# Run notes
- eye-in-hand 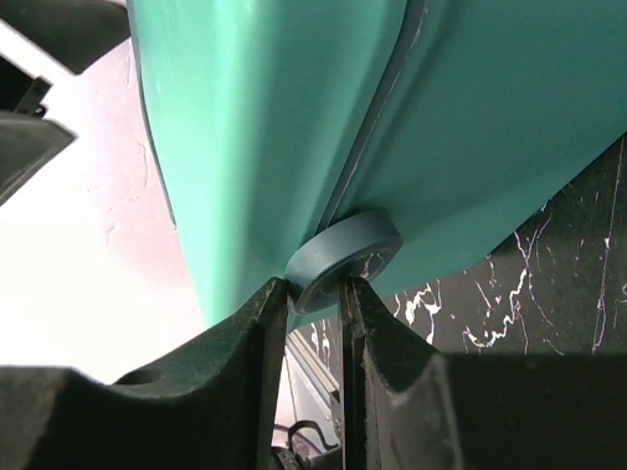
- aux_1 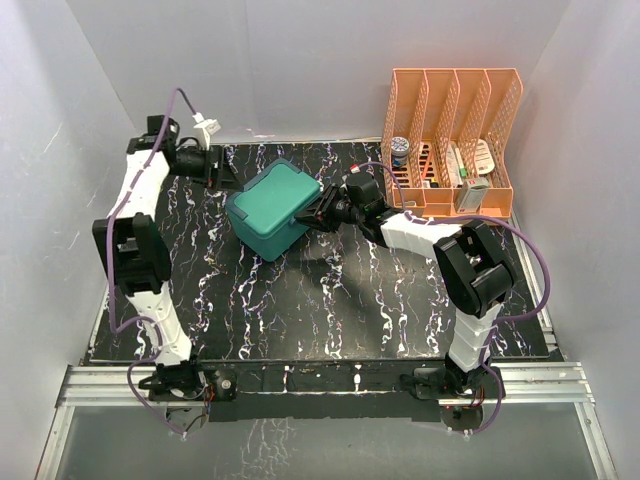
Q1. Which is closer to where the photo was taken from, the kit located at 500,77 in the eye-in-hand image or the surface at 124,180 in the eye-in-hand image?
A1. the kit located at 500,77 in the eye-in-hand image

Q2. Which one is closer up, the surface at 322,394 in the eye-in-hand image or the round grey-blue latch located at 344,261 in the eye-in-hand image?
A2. the round grey-blue latch located at 344,261 in the eye-in-hand image

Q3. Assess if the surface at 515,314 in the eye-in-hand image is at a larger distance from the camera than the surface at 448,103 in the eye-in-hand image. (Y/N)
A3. Y

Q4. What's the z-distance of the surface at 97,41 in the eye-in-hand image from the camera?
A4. 28.5 cm

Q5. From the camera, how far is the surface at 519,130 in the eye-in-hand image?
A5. 14.3 cm

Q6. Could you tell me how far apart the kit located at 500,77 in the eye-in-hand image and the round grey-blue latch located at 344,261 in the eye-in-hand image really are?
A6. 6.3 cm

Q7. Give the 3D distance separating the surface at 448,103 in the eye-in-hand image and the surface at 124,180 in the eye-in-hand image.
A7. 58.6 cm

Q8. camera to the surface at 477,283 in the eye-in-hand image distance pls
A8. 28.4 cm

